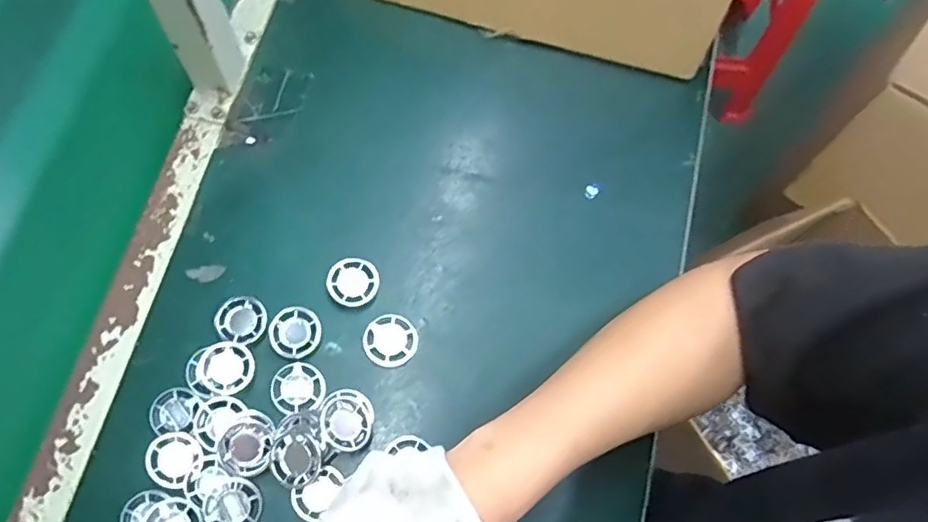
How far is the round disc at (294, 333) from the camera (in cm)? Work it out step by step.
Edge pixels: (267, 332), (322, 332)
Physical span ≈ 4.2 cm
Span in pixels = 322 - 267 = 55 px
Focal length ≈ 580 px
Distance = focal length · physical span / span in pixels = 580 · 4.2 / 55 = 44.3 cm
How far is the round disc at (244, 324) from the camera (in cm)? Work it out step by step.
Edge pixels: (213, 321), (267, 321)
Physical span ≈ 4.2 cm
Span in pixels = 267 - 213 = 54 px
Distance = focal length · physical span / span in pixels = 580 · 4.2 / 54 = 45.1 cm
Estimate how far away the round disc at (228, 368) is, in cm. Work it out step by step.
Edge pixels: (195, 368), (255, 368)
Physical span ≈ 4.4 cm
Span in pixels = 255 - 195 = 60 px
Distance = focal length · physical span / span in pixels = 580 · 4.4 / 60 = 42.5 cm
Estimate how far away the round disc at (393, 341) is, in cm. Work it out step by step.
Edge pixels: (362, 340), (418, 340)
Physical span ≈ 4.3 cm
Span in pixels = 418 - 362 = 56 px
Distance = focal length · physical span / span in pixels = 580 · 4.3 / 56 = 44.5 cm
